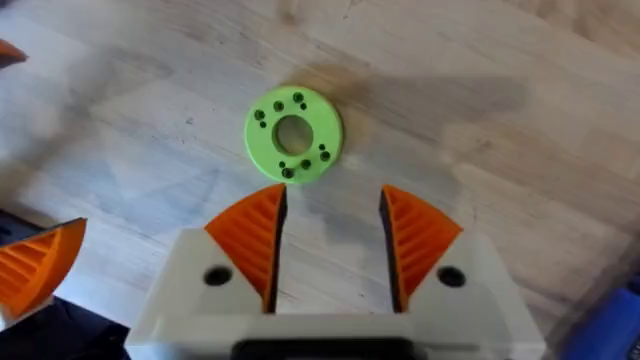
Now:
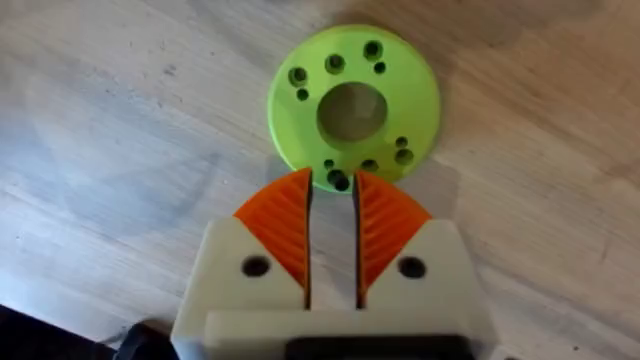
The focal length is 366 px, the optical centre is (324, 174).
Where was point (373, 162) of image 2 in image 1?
[307, 161]
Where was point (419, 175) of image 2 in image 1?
[342, 172]
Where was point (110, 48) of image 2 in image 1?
[156, 112]
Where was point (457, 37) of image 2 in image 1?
[348, 88]
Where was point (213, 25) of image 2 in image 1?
[213, 94]
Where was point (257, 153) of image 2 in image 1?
[241, 167]
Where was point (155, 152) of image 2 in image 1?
[179, 172]
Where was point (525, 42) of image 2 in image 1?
[386, 87]
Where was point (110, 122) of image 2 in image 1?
[153, 155]
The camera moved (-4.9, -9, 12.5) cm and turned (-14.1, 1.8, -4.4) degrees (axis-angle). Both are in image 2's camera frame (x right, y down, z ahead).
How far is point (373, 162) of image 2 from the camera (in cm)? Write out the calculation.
Same point in image 1: (307, 161)
Lens distortion: small
With the camera's turn undone = (307, 161) rotated by (14.1, -1.8, 4.4) degrees = (299, 66)
Shift in y = 66 - 162 = -96 px
Pixels from centre = 66 - 174 = -108 px
Depth = (focal length × move down - pixels from centre × move ahead) / shift = (366 × (-9) - (-108) × 12.5) / (-96) = (-3294 - (-1350)) / (-96) = -1944 / (-96) = 20.2 cm
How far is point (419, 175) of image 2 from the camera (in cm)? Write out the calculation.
Same point in image 1: (342, 172)
Lens distortion: small
With the camera's turn undone = (342, 172) rotated by (14.1, -1.8, 4.4) degrees = (334, 81)
Shift in y = 81 - 175 = -94 px
Pixels from centre = 81 - 174 = -93 px
Depth = (focal length × move down - pixels from centre × move ahead) / shift = (366 × (-9) - (-93) × 12.5) / (-94) = (-3294 - (-1162.5)) / (-94) = -2131.5 / (-94) = 22.7 cm
